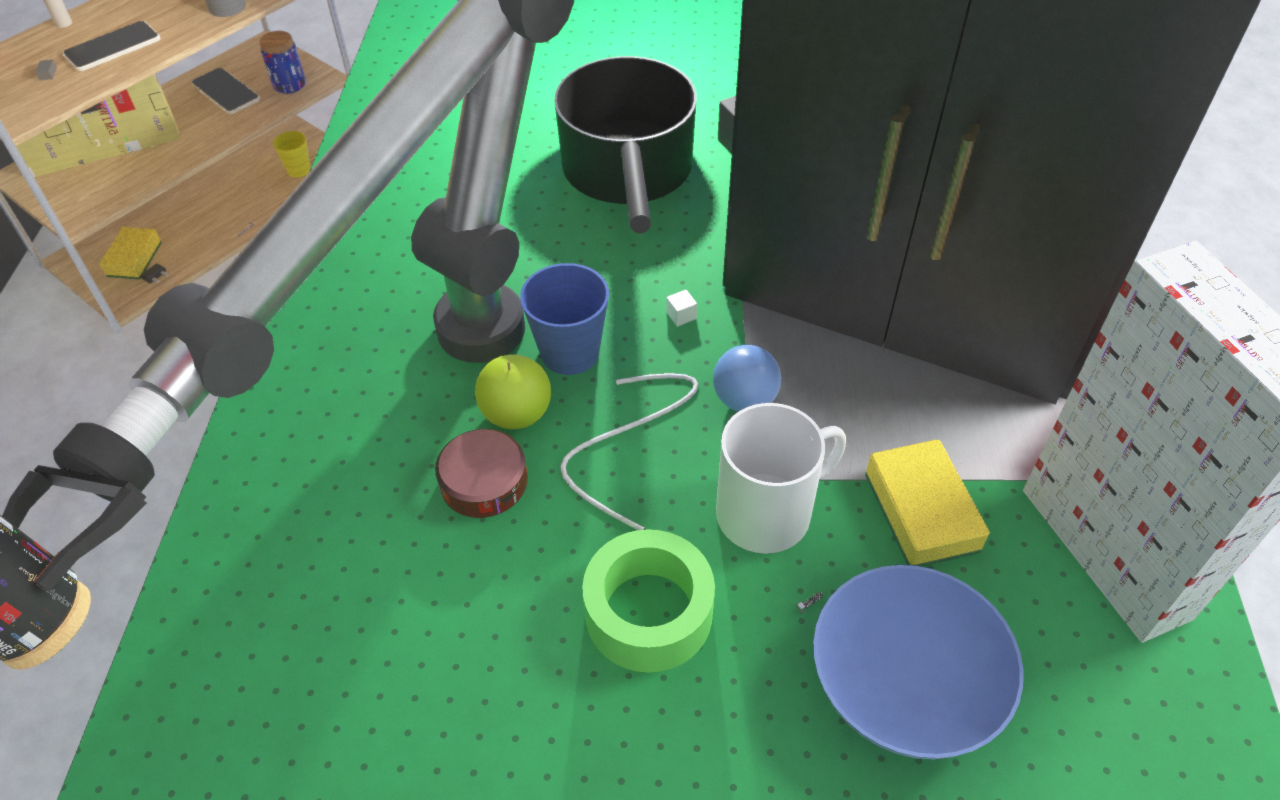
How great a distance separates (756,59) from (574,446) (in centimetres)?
40.3

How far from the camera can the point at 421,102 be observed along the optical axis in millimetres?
893

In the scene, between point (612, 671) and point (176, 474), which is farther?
point (176, 474)

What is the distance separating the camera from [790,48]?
0.90 meters

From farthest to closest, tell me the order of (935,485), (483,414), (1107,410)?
(483,414)
(935,485)
(1107,410)

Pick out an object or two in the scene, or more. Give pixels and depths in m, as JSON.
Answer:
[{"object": "pot", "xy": [626, 113], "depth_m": 1.362}, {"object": "sponge", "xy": [926, 503], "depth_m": 0.951}]

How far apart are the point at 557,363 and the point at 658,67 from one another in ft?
1.46

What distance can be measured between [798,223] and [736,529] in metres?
0.32

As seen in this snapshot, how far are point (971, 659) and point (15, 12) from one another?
9.725 feet

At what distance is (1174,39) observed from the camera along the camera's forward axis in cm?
75.8

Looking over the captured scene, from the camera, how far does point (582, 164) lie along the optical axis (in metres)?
1.25

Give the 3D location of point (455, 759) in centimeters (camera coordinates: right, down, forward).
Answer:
(-14.9, 29.0, 84.6)

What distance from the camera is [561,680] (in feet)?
2.91

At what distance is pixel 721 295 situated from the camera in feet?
3.84

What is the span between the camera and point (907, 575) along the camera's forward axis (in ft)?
2.93

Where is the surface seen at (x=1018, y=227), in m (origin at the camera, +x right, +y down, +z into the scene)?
(0.336, -0.153, 0.931)

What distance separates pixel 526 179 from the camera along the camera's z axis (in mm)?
1302

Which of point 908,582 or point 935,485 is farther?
point 935,485
